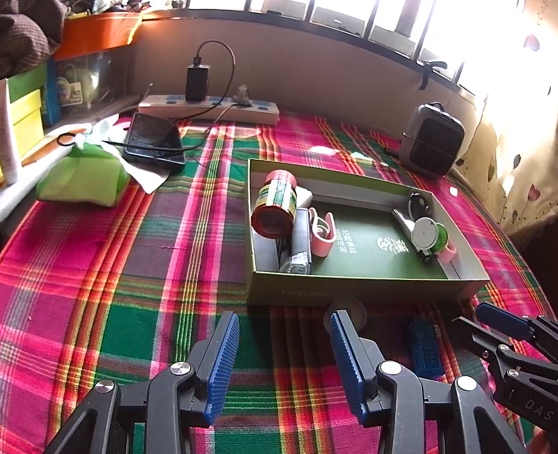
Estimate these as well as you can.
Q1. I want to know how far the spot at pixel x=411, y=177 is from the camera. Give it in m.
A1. Approximately 0.420 meters

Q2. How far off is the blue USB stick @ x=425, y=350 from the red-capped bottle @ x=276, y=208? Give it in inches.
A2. Approximately 6.0 inches

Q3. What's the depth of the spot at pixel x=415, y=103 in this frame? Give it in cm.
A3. Approximately 56.0 centimeters

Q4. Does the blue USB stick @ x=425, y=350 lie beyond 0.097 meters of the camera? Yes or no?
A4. Yes

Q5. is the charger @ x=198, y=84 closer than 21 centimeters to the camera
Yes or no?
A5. No

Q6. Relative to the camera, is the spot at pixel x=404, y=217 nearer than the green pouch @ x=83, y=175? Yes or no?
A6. No

